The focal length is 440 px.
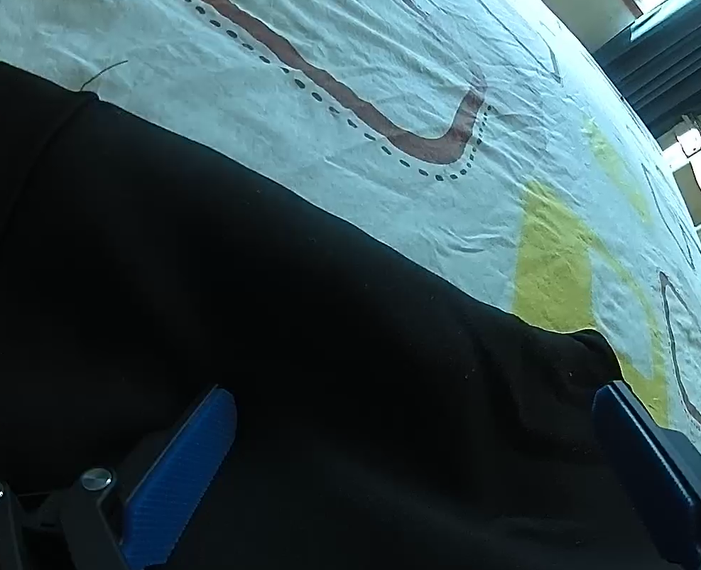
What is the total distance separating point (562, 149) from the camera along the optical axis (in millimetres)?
418

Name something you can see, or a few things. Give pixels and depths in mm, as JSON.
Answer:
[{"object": "patterned bed sheet", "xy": [344, 37], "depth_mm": 248}]

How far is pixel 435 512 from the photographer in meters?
0.131

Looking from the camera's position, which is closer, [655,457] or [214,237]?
[655,457]

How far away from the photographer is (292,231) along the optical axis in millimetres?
128

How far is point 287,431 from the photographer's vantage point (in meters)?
0.122

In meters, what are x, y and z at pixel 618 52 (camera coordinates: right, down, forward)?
(1.629, -1.461, 2.073)

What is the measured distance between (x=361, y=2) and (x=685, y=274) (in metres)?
0.736

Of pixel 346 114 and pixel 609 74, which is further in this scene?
pixel 609 74

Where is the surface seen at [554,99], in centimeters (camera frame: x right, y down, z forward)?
(26.8, -25.0, 50.3)

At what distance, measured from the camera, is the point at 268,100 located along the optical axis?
0.183 metres

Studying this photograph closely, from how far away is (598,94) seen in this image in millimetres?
821

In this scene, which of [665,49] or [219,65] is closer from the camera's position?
[219,65]

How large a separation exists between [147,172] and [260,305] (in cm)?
4.8

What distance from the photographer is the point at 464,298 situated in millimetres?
170

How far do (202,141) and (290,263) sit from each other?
67 mm

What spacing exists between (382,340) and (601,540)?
15.1 centimetres

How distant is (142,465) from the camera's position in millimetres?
75
